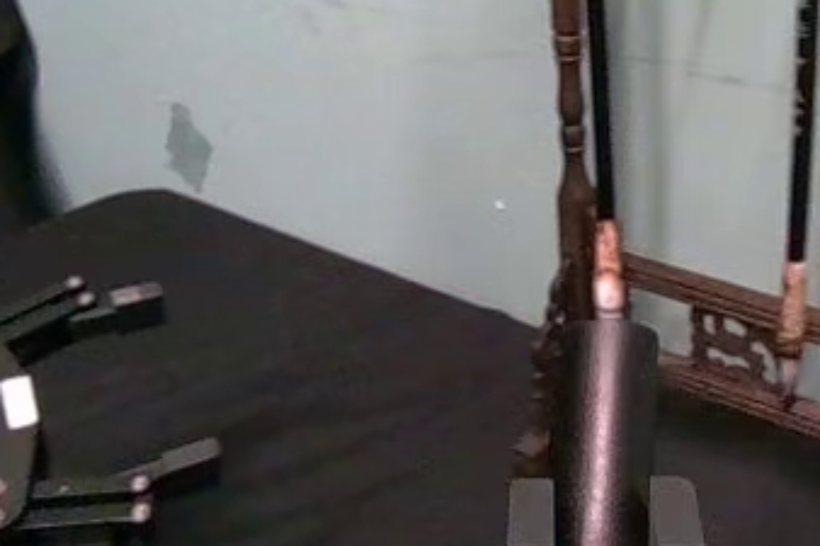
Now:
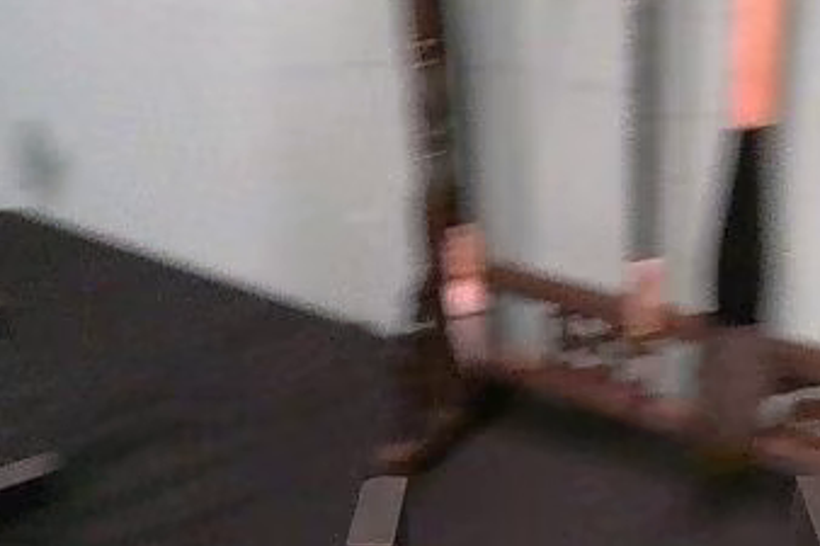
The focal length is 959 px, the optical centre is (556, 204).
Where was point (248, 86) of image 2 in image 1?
[390, 74]
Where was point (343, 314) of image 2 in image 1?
[478, 299]
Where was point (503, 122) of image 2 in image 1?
[647, 115]
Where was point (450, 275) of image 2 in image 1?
[595, 271]
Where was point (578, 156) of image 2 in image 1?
[725, 150]
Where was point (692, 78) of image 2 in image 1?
out of view
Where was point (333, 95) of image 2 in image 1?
[474, 85]
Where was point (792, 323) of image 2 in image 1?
out of view
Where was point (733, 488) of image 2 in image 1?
out of view
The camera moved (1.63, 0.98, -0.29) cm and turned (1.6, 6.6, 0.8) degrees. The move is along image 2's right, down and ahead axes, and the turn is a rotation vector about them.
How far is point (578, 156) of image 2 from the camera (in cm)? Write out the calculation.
Match in image 1: (725, 150)
Lens distortion: small
Without the rotation = (725, 150) rotated by (-1.6, -6.6, -0.8) degrees = (612, 176)
Parallax in x = 612 - 578 = 34 px
Pixels from centre = 612 - 556 = 56 px
Depth = (focal length * move right - pixels from centre * move ahead) / parallax = (959 * 1.63 - 56 * (-0.29)) / 34 = (1563.17 - (-16.24)) / 34 = 1579.41 / 34 = 46.5 cm
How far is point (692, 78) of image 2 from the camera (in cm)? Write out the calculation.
Match in image 1: out of view, so can't triangulate
Depth: about 40.7 cm
